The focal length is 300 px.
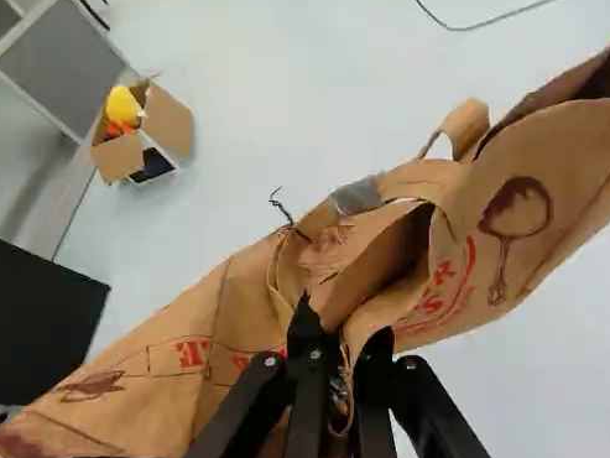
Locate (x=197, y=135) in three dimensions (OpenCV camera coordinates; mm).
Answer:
(-587, -516, 1734)

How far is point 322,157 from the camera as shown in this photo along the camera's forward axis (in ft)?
4.33

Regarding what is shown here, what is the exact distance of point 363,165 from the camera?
121.8cm

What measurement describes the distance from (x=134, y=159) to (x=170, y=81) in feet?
3.74

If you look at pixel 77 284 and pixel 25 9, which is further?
pixel 25 9

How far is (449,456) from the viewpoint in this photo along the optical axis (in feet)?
0.28

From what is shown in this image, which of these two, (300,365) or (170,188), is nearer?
(300,365)

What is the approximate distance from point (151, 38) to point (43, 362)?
9.132 ft

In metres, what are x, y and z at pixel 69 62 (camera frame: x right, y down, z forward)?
(-1.304, -0.929, 1.811)

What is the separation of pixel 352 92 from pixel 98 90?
1.58 m

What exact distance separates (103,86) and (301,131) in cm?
142.9

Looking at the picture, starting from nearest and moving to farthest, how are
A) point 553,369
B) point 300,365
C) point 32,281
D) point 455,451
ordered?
point 455,451, point 300,365, point 553,369, point 32,281

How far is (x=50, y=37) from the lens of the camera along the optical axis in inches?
67.36

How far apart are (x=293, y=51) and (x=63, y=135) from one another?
1361mm

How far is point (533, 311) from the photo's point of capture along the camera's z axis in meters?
0.73

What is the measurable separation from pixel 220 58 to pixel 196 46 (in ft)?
1.37

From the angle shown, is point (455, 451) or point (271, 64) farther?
point (271, 64)

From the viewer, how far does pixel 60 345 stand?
3.626 ft

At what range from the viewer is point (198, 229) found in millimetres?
1340

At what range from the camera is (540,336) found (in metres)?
0.70

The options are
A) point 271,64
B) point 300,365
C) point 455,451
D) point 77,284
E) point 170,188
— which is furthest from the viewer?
point 271,64

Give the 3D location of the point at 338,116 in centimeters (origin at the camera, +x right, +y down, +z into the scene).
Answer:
(16.1, -53.6, 142.8)

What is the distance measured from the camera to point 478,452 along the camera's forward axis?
85 millimetres
